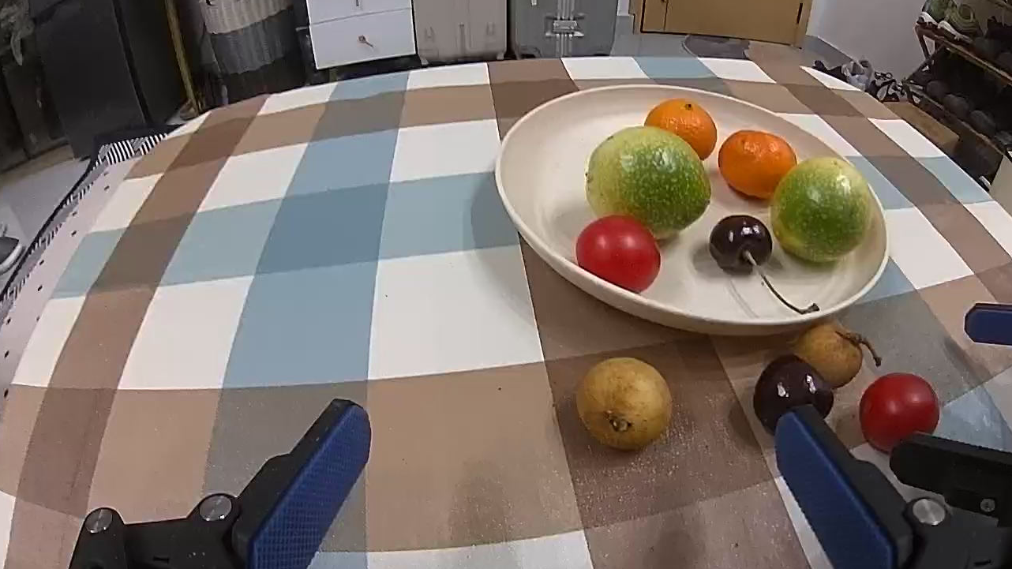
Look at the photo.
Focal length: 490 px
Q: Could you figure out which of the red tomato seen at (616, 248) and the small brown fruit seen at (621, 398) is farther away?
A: red tomato
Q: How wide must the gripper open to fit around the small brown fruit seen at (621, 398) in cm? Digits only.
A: 2.9
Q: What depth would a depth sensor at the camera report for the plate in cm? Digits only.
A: 25.1
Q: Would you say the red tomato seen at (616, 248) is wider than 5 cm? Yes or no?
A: no
